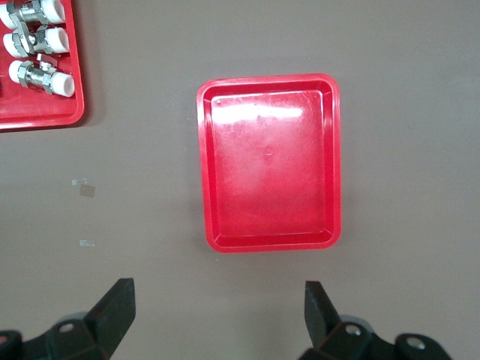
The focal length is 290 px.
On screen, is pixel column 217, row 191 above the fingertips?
Yes.

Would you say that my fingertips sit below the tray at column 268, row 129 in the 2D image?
Yes.

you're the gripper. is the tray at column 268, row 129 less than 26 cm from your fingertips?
No.

